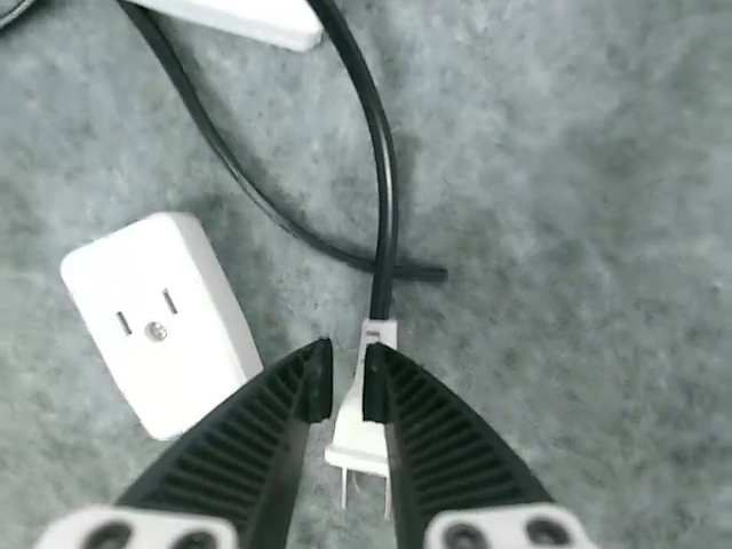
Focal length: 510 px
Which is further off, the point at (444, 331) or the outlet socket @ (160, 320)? The point at (444, 331), by depth.
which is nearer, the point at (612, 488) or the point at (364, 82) The nearer one is the point at (364, 82).
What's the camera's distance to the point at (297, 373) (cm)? Looks like 11.5 cm.
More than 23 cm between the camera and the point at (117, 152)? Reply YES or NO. NO
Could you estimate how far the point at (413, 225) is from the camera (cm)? 14.0 cm, roughly.
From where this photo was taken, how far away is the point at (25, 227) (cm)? 13.6 cm, roughly.
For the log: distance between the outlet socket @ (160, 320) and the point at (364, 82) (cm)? It's about 7.6 cm.
